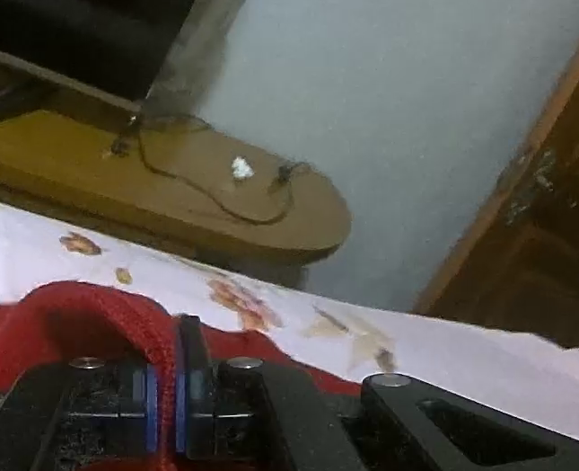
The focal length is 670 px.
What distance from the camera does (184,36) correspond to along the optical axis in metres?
1.02

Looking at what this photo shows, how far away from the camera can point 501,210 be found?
60.98 inches

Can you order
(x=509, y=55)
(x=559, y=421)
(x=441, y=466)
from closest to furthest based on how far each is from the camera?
(x=441, y=466), (x=559, y=421), (x=509, y=55)

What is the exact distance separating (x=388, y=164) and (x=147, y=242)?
775 mm

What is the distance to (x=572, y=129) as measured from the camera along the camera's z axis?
1.49 meters

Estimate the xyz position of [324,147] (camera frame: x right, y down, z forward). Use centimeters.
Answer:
(7.5, -18.1, 141.4)

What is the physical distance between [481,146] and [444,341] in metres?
0.94

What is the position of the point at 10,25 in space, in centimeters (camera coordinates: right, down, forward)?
(-35.8, -27.2, 79.6)

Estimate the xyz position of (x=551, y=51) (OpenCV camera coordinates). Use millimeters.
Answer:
(644, -417, 1500)

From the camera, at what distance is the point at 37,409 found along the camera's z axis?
0.09m

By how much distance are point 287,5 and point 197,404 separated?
1189 millimetres

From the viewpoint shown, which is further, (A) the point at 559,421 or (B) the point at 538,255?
(B) the point at 538,255

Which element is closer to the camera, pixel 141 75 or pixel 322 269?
pixel 141 75

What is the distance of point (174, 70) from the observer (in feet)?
3.48

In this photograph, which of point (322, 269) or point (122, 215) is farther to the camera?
point (322, 269)

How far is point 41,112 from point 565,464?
908 mm

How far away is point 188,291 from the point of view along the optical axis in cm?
52.9

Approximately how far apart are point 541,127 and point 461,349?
3.119ft

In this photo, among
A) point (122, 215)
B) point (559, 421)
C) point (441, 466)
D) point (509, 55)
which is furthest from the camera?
point (509, 55)

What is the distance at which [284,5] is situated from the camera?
47.51 inches

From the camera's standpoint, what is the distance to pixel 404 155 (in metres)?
1.50

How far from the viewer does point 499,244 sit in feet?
5.22

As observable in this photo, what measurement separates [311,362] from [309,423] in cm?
46.1
